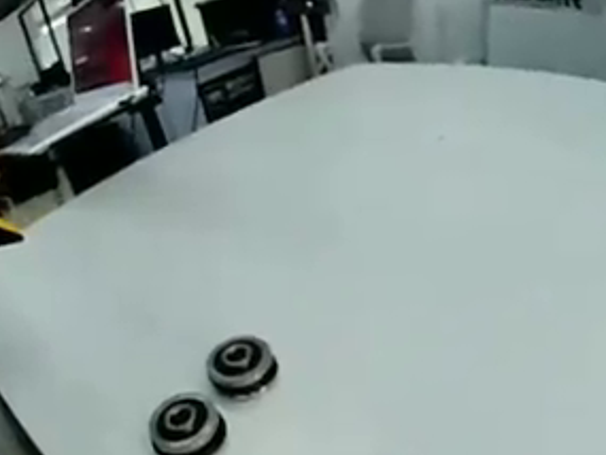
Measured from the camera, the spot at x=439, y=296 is 318 mm away.
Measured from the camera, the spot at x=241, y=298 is 353 mm away.
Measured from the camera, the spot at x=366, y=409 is 241 mm away.
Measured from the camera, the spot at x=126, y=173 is 734 mm away.
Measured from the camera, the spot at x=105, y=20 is 776 mm away.
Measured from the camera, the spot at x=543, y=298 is 294 mm away.
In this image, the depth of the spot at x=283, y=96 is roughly 1021 mm.
